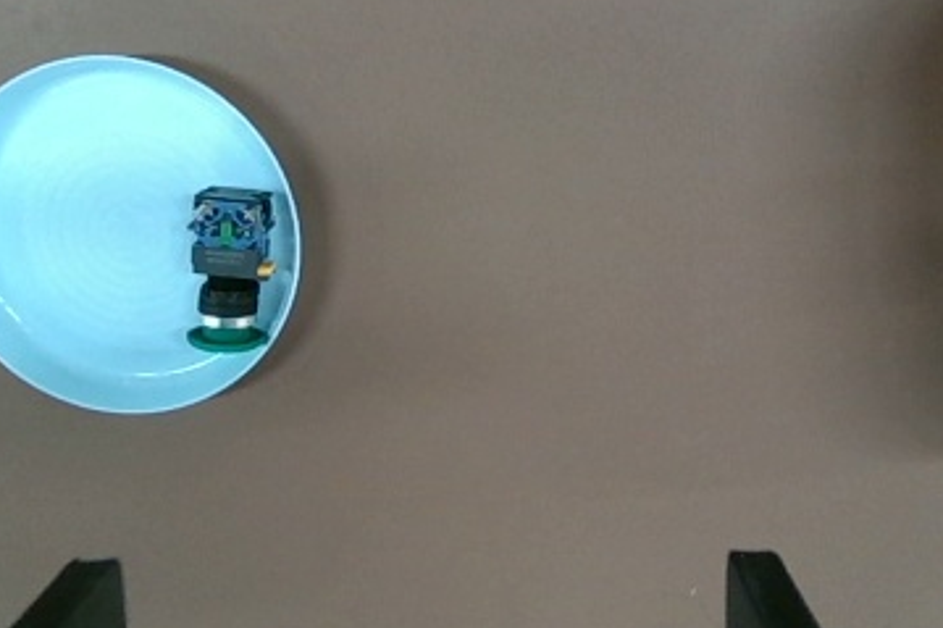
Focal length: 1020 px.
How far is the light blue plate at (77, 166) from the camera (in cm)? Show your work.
Actual size ≈ 18.5 cm
Edge pixels: (118, 56), (118, 411)
Size in the image = 411 - 56 = 355 px
Distance from the camera = focal length · actual size / size in the image = 1020 · 18.5 / 355 = 53.2 cm
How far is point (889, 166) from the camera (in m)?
0.506
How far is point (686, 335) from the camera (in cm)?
52.7
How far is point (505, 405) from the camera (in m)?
0.539
